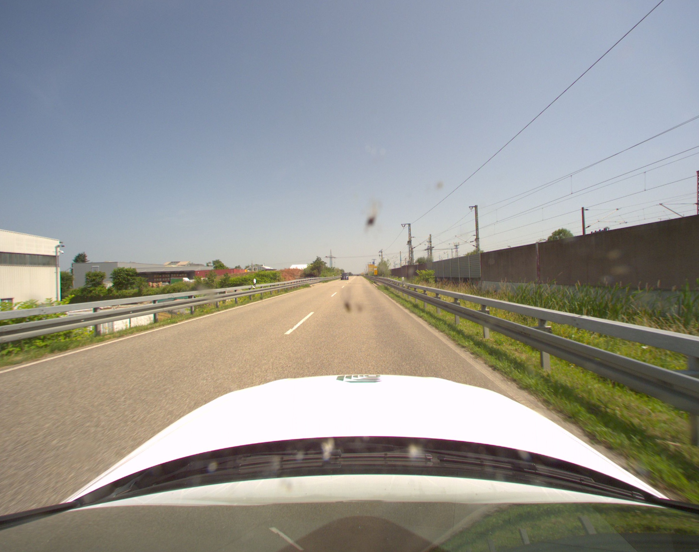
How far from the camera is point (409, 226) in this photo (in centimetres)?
4937

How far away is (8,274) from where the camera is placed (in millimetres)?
31857

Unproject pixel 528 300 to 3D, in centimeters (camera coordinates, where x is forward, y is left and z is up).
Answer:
(956, -643, -86)

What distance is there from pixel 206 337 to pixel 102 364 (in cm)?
209

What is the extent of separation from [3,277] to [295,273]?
128 feet

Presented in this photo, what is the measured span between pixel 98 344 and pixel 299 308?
23.8 feet

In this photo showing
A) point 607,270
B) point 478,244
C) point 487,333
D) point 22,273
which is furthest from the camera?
point 478,244

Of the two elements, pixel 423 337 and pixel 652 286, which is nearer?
pixel 423 337

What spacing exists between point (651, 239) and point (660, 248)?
40cm

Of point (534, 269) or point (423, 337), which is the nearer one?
point (423, 337)

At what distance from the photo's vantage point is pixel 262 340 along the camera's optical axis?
6.48m

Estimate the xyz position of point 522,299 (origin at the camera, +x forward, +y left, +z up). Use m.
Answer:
(9.07, -5.91, -0.78)

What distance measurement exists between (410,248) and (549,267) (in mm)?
35830

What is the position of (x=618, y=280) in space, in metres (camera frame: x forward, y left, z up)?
(10.06, -10.28, -0.16)

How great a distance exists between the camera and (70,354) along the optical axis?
5.37 m

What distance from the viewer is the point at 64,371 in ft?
14.7

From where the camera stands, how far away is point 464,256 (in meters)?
25.1

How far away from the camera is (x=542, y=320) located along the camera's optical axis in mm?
4411

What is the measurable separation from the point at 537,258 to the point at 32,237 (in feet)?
176

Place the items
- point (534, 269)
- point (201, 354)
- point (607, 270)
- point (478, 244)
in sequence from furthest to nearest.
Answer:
1. point (478, 244)
2. point (534, 269)
3. point (607, 270)
4. point (201, 354)

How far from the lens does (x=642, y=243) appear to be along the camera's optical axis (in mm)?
9129

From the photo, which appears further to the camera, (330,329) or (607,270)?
(607,270)

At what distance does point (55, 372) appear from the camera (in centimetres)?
443
